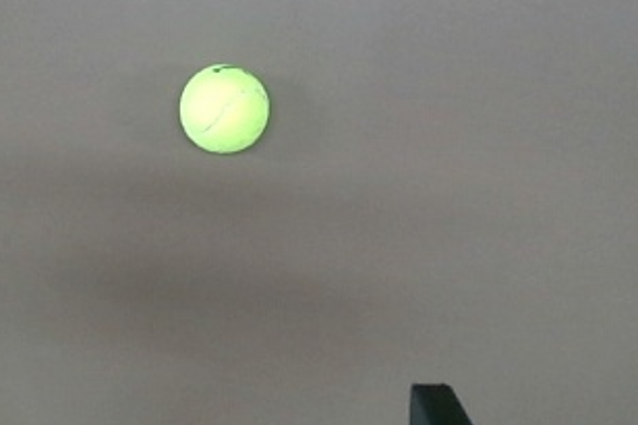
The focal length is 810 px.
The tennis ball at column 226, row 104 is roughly 6.5 cm across.
